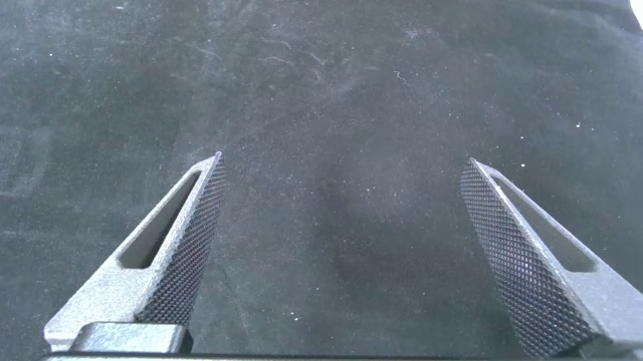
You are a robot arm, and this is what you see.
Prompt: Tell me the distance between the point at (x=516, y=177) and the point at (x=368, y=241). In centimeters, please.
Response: Around 11.0 cm

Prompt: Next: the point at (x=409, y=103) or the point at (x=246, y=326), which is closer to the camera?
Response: The point at (x=246, y=326)

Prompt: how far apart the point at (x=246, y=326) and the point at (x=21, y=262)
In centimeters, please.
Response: Around 13.4 cm

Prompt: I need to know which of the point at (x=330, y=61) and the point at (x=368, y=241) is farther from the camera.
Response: The point at (x=330, y=61)

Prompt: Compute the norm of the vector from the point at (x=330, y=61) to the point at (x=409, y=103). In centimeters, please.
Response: Around 6.8 cm

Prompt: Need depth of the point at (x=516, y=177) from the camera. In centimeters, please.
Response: Around 21.4 cm

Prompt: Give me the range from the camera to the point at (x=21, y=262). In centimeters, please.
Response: Around 18.3 cm

